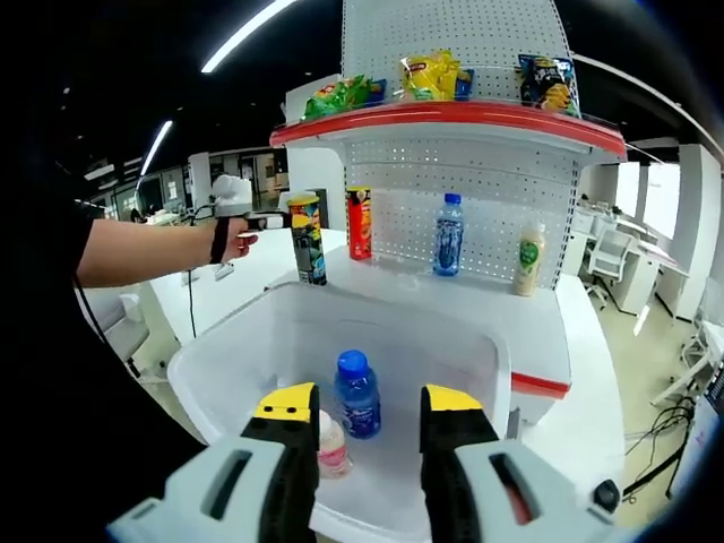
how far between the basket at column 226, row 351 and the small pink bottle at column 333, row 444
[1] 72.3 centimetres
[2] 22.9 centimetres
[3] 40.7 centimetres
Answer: 2
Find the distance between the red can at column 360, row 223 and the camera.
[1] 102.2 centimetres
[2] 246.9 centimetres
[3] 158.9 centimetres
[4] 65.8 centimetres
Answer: 4
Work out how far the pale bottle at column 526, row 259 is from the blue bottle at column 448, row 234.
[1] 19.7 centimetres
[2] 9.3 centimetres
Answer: 1
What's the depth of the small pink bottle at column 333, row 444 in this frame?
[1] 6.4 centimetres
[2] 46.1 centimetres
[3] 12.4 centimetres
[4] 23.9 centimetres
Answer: 4
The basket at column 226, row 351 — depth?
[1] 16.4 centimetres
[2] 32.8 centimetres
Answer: 2
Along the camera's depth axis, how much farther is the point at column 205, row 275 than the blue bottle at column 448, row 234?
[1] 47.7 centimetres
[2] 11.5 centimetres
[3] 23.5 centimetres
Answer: 1
